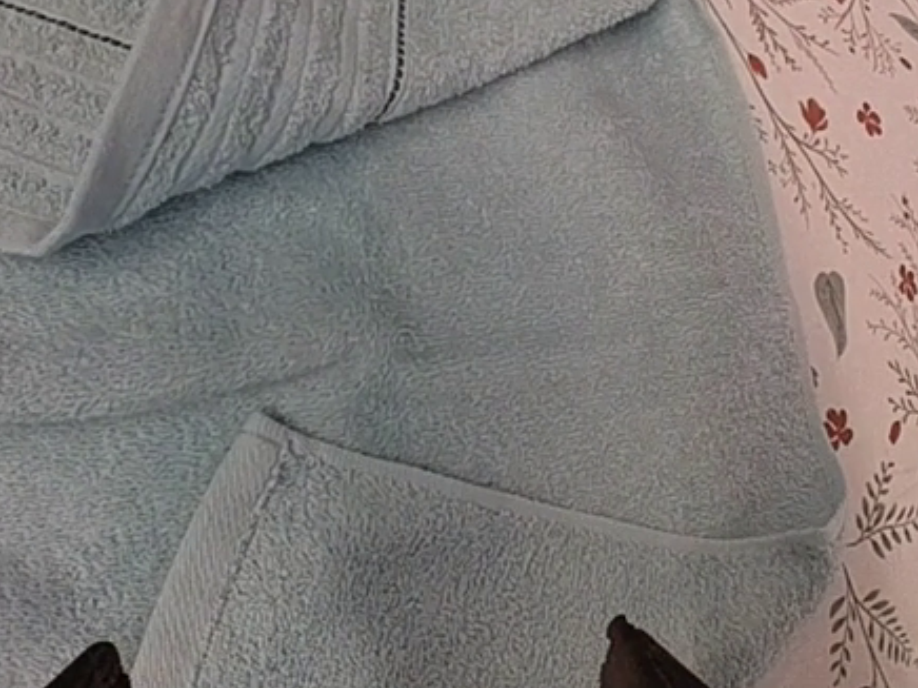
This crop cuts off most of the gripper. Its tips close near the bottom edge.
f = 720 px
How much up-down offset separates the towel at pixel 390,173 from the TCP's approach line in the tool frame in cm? 3.7 up
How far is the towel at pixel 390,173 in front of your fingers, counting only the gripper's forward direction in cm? 13.7
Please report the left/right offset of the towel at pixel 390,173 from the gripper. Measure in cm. 0.8 to the right
